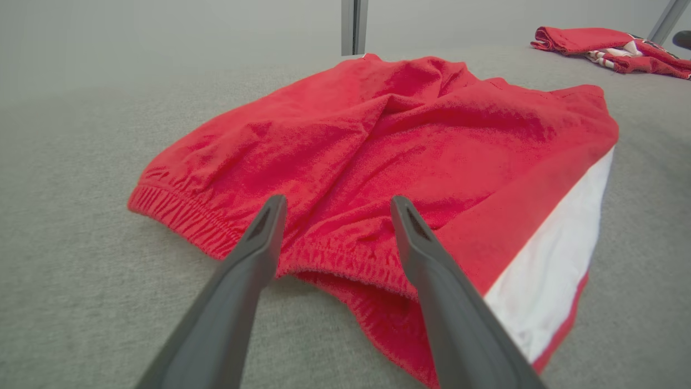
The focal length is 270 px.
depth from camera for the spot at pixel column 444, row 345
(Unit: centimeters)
6.2 cm
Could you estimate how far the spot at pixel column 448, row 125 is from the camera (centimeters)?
20.9 cm
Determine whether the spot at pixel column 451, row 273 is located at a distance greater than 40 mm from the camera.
yes
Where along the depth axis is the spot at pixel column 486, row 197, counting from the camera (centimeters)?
17.5 cm
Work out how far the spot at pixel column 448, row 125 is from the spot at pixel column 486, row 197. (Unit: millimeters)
66 mm
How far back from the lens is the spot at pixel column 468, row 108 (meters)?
0.203 m
